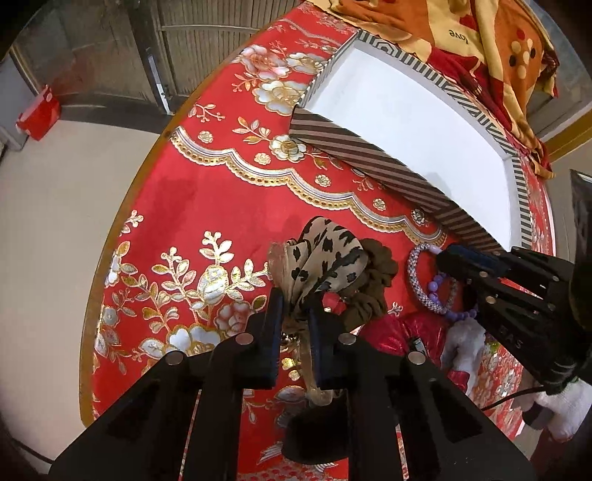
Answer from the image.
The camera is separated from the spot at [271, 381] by 6.4 cm.
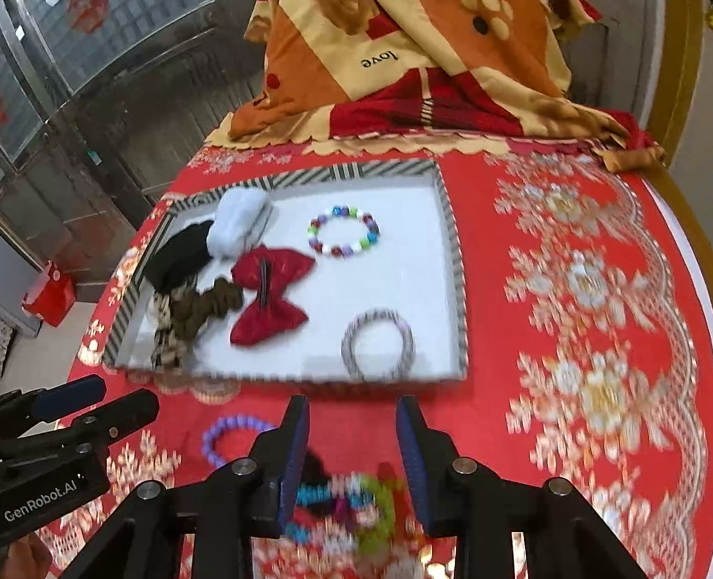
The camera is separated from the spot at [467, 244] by 28.8 cm.
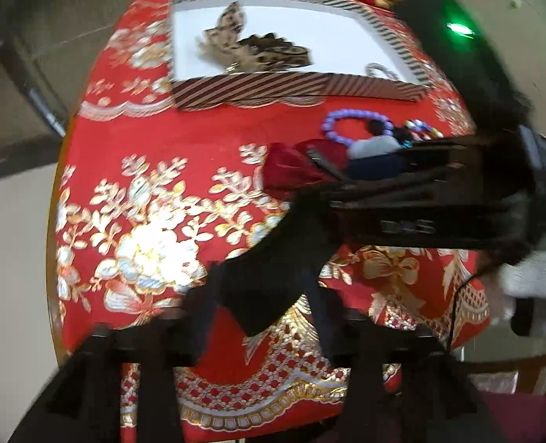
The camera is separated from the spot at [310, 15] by 28.6 cm.
